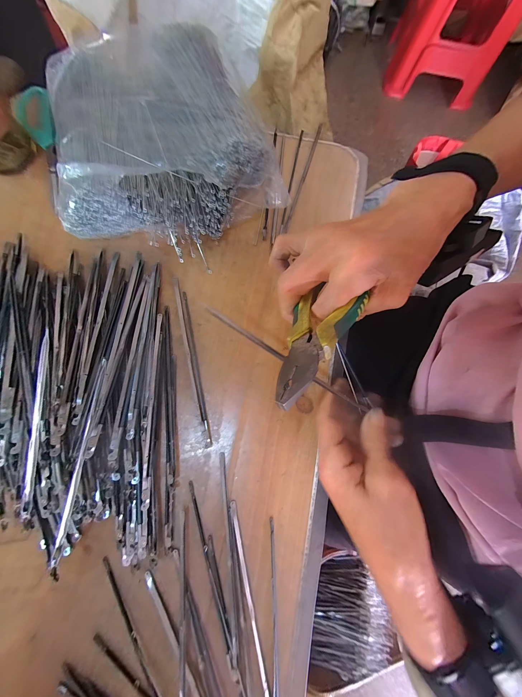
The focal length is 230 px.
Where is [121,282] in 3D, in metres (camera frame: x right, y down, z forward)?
(-0.160, -0.075, 0.263)

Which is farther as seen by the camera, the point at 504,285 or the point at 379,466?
the point at 504,285

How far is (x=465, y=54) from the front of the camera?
3.044 ft

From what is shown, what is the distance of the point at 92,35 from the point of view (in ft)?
0.870

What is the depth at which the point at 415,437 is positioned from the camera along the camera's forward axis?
0.902 ft

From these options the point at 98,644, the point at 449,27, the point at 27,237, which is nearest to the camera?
the point at 98,644

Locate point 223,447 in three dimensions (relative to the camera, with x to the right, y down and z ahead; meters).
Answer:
(-0.038, 0.102, 0.238)

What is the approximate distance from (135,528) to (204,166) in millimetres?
357

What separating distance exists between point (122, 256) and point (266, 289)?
0.571 ft

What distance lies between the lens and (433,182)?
173 mm

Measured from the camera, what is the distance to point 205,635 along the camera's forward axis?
0.210 metres

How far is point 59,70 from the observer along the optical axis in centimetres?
23.7

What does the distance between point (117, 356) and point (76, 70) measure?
11.53 inches

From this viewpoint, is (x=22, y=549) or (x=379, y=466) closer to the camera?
(x=379, y=466)

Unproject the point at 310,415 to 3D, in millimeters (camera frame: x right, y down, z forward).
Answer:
(54, 72, 250)

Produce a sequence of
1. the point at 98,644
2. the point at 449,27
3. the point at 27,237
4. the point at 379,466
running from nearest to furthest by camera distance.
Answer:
1. the point at 379,466
2. the point at 98,644
3. the point at 27,237
4. the point at 449,27

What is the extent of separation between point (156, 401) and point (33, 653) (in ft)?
0.785

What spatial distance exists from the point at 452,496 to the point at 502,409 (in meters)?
0.114

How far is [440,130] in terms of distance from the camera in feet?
3.869

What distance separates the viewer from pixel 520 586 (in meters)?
0.140

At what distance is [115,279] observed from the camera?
26.4 centimetres

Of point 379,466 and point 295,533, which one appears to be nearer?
point 379,466

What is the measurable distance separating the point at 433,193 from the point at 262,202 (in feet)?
0.539
